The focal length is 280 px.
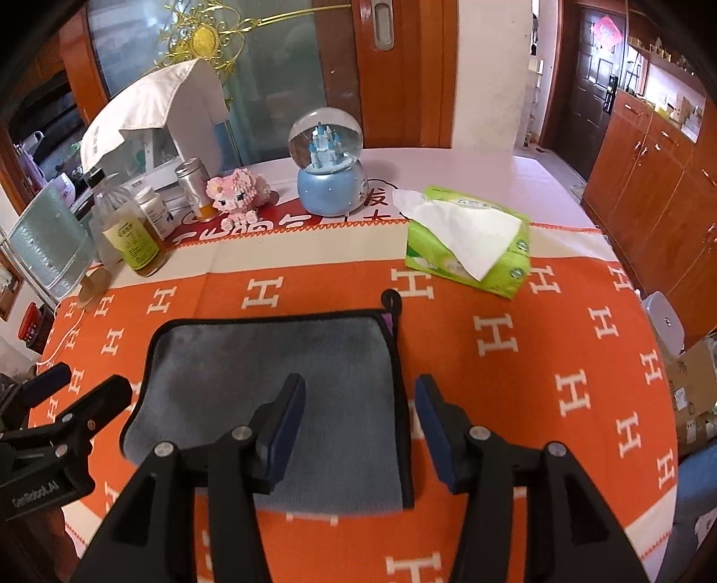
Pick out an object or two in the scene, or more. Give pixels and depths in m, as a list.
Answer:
- pink toy (237, 192): 0.349 m
- green tissue pack (466, 242): 0.241 m
- blue snow globe (331, 165): 0.325 m

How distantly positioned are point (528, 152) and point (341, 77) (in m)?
2.564

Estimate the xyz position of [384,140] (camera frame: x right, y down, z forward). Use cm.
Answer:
(5.3, -36.3, 51.4)

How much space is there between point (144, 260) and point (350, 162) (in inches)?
13.56

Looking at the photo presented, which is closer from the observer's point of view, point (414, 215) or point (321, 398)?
point (321, 398)

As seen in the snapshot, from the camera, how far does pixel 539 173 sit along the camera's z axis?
0.442m

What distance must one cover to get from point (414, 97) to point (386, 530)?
65.8cm

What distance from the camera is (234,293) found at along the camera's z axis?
316 mm

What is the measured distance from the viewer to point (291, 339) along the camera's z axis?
26.5cm

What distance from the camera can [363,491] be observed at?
0.578 feet

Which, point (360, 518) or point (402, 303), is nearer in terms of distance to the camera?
point (360, 518)

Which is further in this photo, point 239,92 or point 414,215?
point 239,92

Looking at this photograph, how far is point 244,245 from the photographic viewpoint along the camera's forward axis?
0.363m

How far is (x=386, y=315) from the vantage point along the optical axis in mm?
269

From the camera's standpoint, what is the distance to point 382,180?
431mm

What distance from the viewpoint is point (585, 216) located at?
36.1 centimetres

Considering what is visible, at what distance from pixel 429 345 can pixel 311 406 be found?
0.126m

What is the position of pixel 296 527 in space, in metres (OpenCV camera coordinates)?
(-0.053, 0.187, 0.174)
